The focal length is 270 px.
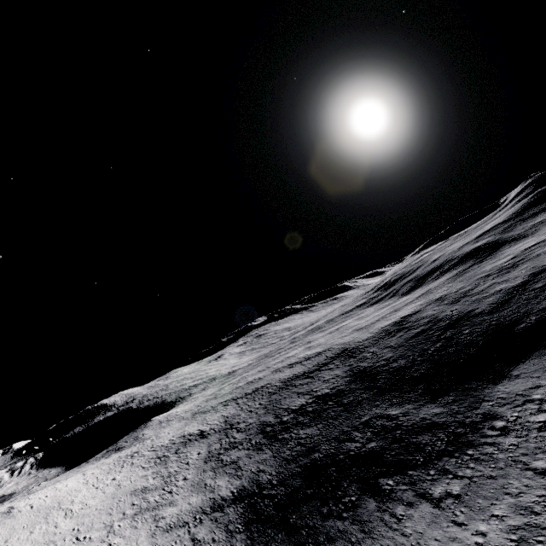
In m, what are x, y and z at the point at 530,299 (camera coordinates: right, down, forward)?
(40.16, 4.06, 42.62)

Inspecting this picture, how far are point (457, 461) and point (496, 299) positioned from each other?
35.5 metres

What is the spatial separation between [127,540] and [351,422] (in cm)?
3555

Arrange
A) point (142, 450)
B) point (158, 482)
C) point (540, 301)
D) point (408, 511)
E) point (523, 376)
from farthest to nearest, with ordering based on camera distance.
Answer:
1. point (142, 450)
2. point (158, 482)
3. point (540, 301)
4. point (523, 376)
5. point (408, 511)

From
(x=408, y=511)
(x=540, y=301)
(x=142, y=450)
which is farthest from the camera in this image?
(x=142, y=450)

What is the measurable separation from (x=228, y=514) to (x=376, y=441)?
2255cm

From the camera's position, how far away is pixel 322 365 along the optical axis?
75.1m

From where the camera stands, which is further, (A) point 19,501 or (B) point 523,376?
(A) point 19,501

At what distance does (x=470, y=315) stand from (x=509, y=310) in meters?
7.35

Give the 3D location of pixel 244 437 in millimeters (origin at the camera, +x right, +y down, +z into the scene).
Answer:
(-5863, 33688, 56000)

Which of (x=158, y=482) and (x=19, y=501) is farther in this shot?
(x=19, y=501)

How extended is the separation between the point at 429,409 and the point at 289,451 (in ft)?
74.8

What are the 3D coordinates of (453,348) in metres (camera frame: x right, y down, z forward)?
(29.39, 12.30, 44.47)

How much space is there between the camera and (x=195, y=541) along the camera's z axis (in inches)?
1364

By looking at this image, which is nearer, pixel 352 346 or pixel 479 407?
pixel 479 407

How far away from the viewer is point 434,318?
6016 cm

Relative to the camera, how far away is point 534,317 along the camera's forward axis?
37.9m

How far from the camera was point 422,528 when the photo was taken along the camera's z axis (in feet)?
74.2

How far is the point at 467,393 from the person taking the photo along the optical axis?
3422 centimetres

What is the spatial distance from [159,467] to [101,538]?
57.3 ft

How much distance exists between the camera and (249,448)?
50969 mm

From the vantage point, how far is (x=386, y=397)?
143 feet

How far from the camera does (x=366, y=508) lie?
27.7 m
